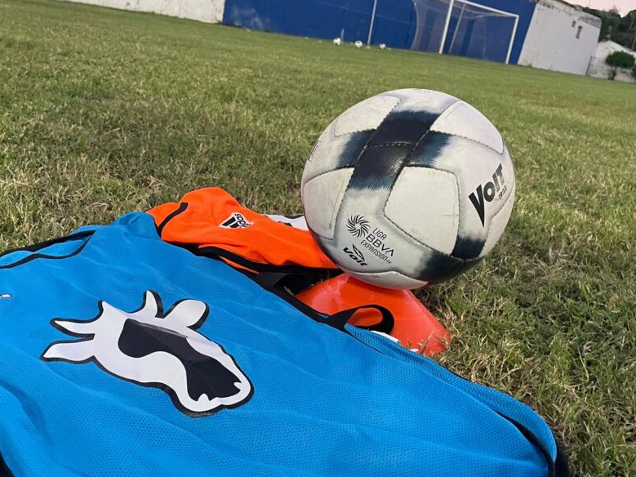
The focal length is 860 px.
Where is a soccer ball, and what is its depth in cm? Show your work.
Pixel: (408, 188)
Edges: (305, 214), (510, 162)
Size in pixels = √((510 - 305)² + (214 - 162)²) = 211 px
True size ≈ 21.6 cm
Distance from the camera = focal length × true size / size in pixels = 860 × 21.6 / 211 = 88.0 cm
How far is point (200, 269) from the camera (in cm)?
93.8
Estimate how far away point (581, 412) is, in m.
0.788
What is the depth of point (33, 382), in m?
0.702
